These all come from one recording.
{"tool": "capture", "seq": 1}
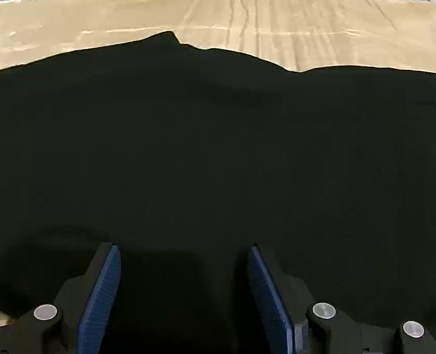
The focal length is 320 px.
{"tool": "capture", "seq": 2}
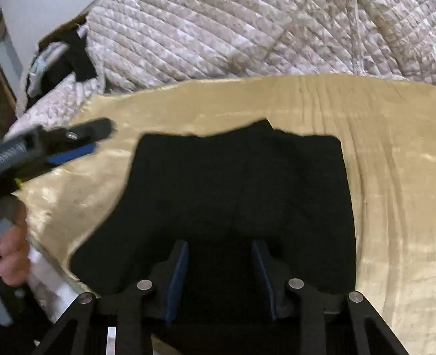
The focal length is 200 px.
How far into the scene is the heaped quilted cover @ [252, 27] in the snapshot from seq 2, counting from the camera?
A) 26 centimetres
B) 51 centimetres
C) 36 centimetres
C) 36 centimetres
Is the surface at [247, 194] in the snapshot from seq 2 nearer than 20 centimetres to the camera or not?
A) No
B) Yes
B) Yes
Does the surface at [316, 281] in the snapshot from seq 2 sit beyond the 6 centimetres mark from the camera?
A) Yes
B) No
A) Yes
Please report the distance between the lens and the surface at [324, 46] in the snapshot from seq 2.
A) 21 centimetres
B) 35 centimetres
B) 35 centimetres
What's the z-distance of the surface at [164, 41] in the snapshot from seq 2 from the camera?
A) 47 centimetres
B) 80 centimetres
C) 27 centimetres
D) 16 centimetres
A) 47 centimetres
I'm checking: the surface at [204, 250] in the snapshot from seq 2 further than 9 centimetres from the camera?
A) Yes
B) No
A) Yes
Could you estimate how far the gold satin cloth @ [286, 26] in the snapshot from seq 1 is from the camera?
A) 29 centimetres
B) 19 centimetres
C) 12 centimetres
A) 29 centimetres
